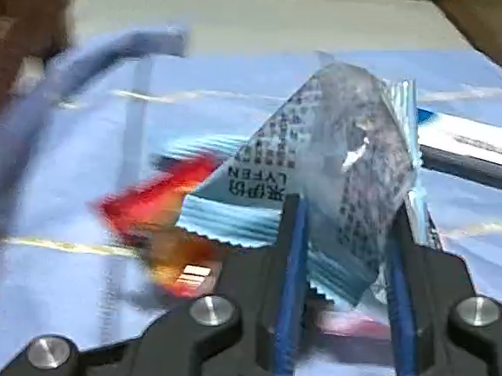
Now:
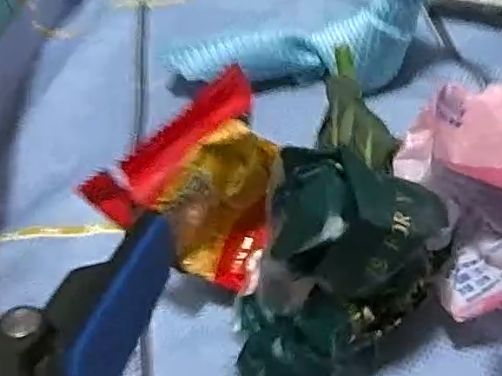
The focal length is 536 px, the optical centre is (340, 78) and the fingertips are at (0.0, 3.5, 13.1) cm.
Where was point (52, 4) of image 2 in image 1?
[65, 81]
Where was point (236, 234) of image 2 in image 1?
[190, 261]
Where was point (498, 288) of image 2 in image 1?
[372, 319]
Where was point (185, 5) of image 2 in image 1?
[173, 105]
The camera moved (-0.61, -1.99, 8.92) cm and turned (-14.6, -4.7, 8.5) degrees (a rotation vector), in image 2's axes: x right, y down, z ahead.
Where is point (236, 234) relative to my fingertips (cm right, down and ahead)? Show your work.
In image 1: (190, 261)
Lens distortion: too large to triangulate
Estimated depth ≈ 17.3 cm
Right of the camera ≈ -3.5 cm
Down from the camera ≈ 5.3 cm
From the fingertips = (right, down, depth) − fingertips = (-3.5, 5.3, 17.3) − (0.0, 3.5, 13.1) = (-3.5, 1.8, 4.2) cm
Between the fingers? no
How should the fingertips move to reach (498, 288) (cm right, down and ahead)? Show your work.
In image 1: (372, 319)
Lens distortion: large, but it mostly cancels out here
Without the rotation = (372, 319) rotated by (14.6, 4.7, -8.5) degrees = (436, 161)
Parallax in y = 161 − 288 = -127 px
Pixels from centre = 161 − 78 = 83 px
Depth = (focal length × move down − pixels from centre × move ahead) / parallax = (536 × (-1.99) − 83 × 8.92) / (-127) = (-1066.64 − 740.36) / (-127) = -1807 / (-127) = 14.2 cm
Right of the camera ≈ 4.6 cm
Down from the camera ≈ 6.1 cm
From the fingertips = (right, down, depth) − fingertips = (4.6, 6.1, 14.2) − (0.0, 3.5, 13.1) = (4.6, 2.6, 1.1) cm
Between the fingers? no
